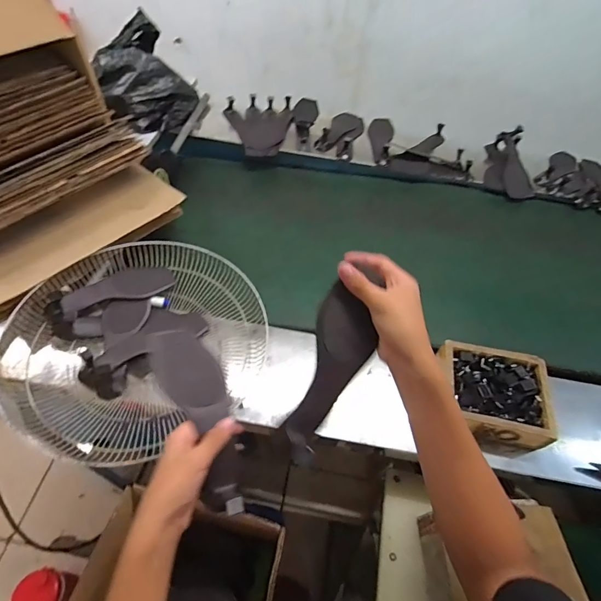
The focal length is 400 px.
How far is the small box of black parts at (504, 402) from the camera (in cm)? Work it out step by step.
Edges: (442, 365), (545, 365)
Actual size ≈ 18.6 cm
Size in the image = 545 − 442 = 103 px
Depth = focal length × actual size ÷ size in the image = 400 × 18.6 ÷ 103 = 72.2 cm
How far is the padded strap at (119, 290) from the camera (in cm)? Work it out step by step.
Edges: (60, 306), (171, 273)
Actual size ≈ 22.7 cm
Size in the image = √((171 − 60)² + (306 − 273)²) = 116 px
Depth = focal length × actual size ÷ size in the image = 400 × 22.7 ÷ 116 = 78.3 cm
